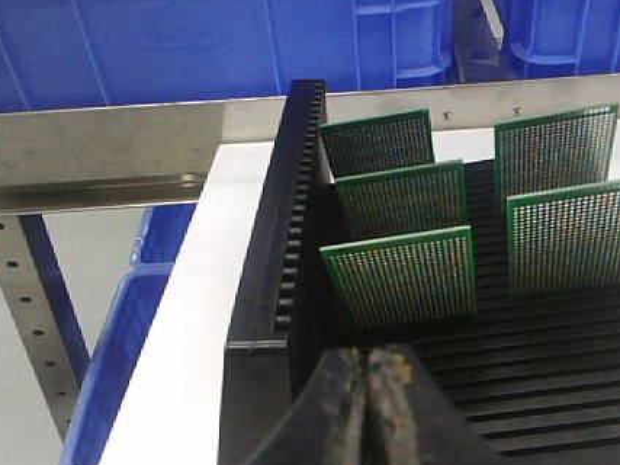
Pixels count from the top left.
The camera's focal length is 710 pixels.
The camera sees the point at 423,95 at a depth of 563 mm.
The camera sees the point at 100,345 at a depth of 904 mm.
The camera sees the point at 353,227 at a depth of 359 mm.
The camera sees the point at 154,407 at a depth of 340 mm.
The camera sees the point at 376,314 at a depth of 324 mm.
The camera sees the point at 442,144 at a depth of 557 mm.
